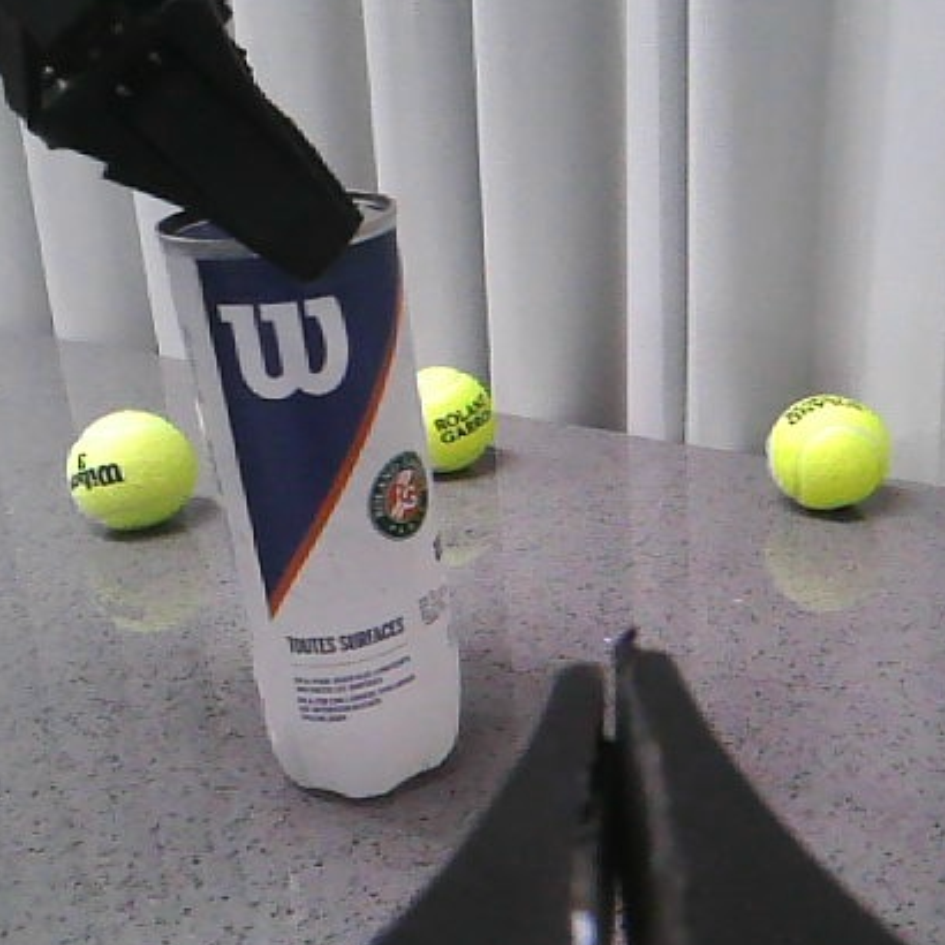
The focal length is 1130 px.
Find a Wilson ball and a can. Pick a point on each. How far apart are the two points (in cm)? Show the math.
Wilson ball: at (130, 469), depth ~ 62.1 cm
Can: at (305, 365), depth ~ 34.5 cm
Difference across the image ~ 17.0 cm
Depth difference = 62.1 - 34.5 = 27.6 cm
Distance = sqrt(difference across the image**2 + depth difference**2) = sqrt(17.0**2 + 27.6**2) = 32.4 cm
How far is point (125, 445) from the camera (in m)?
0.623
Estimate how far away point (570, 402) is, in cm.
82.1
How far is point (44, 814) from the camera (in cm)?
41.0
